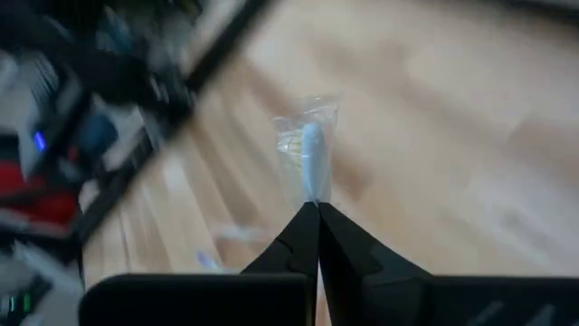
### Say how far point x=245, y=228 is from point x=339, y=30. Report lengths in centimeters. Tell me briefly.
The direct distance between point x=245, y=228 and point x=339, y=30 works out to 28.6 centimeters.

### From where the camera sits, does the wrapped toothbrush at pixel x=310, y=158 lie nearer than point x=196, y=203?
Yes

### Point x=245, y=228 — depth in centimeters? Tell me briefly.
Point x=245, y=228 appears at a camera distance of 36.9 centimeters.

